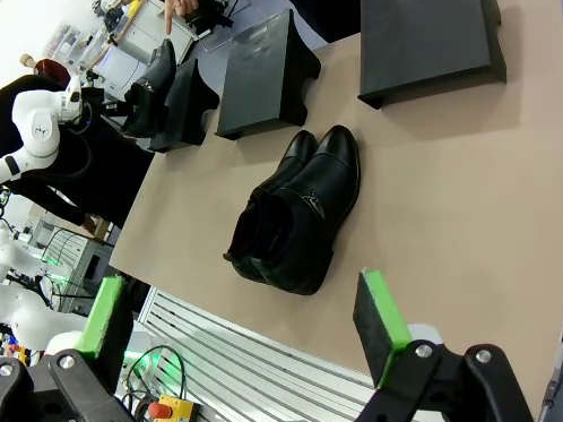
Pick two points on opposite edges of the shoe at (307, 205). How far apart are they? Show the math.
Physical span ≈ 11.0 cm
Edges: (273, 191), (343, 220)
Span in pixels = sqrt((343 - 273)^2 + (220 - 191)^2) = 76 px
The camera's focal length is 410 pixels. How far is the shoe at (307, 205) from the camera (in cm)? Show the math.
Distance from the camera = focal length * physical span / span in pixels = 410 * 11.0 / 76 = 59.3 cm
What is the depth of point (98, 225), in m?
2.202
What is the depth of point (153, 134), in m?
1.125
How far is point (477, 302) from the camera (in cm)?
36.9
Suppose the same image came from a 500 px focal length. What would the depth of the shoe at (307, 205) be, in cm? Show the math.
Distance from the camera = focal length * physical span / span in pixels = 500 * 11.0 / 76 = 72.4 cm
